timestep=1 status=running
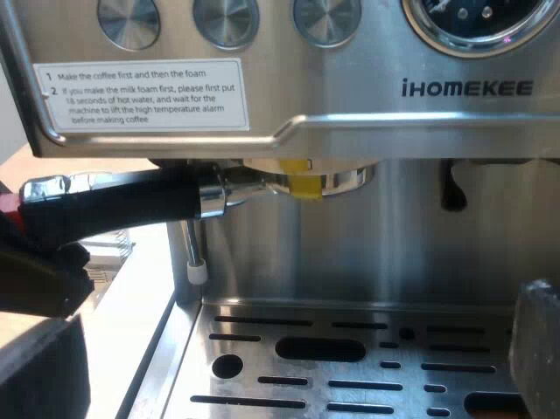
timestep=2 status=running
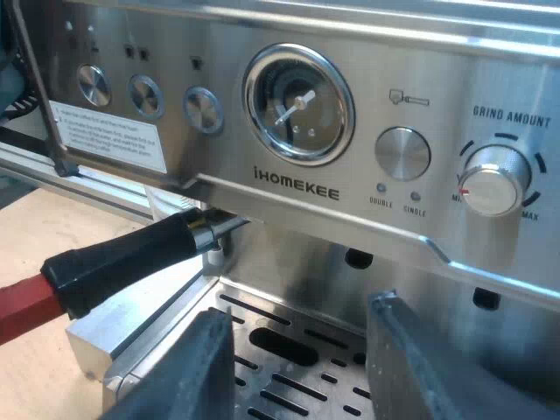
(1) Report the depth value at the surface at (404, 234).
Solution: 0.203 meters
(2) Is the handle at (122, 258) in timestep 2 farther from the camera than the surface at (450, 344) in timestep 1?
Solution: no
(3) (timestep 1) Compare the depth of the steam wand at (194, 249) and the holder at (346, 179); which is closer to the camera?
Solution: the holder
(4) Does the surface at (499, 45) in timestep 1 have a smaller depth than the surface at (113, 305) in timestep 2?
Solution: yes
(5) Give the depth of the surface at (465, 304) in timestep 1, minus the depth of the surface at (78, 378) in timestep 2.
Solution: -0.097 meters
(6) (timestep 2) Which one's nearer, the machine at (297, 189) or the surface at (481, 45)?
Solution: the surface at (481, 45)
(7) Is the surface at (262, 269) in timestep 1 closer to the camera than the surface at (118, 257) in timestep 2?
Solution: no
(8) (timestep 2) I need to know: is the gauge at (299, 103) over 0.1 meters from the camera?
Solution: yes
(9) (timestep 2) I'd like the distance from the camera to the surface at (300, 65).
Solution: 0.188 meters
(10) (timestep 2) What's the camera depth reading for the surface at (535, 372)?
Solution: 0.344 meters
